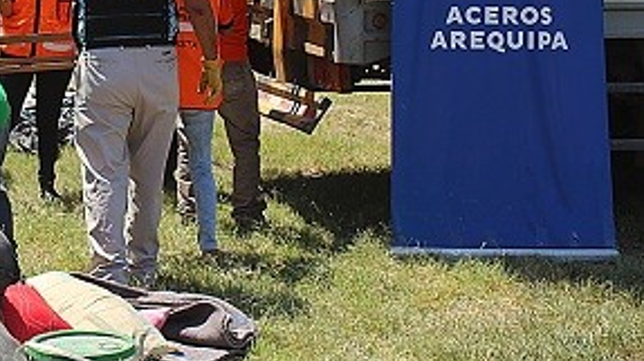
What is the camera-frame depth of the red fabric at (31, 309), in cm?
551.6
